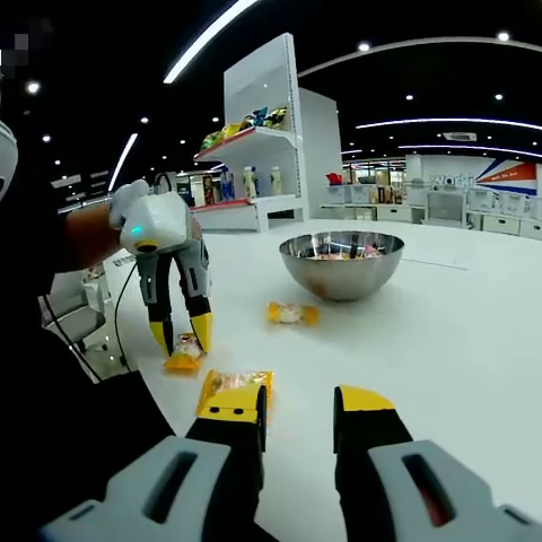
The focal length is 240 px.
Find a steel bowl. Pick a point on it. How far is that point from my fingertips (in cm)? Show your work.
Where the fingertips would meet: at (319, 370), depth ~ 12.8 cm
Steel bowl: at (348, 279), depth ~ 30.4 cm
Forward = object depth - fingertip depth = 30.4 - 12.8 = 17.6 cm
Right of the fingertips ~ 5.2 cm
Down from the fingertips ~ -4.7 cm
Distance = sqrt(forward**2 + right**2 + down**2) = sqrt(17.6**2 + 5.2**2 + (-4.7)**2) = 18.9 cm
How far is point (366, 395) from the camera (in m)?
0.09
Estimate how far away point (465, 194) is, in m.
1.77
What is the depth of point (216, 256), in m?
0.76
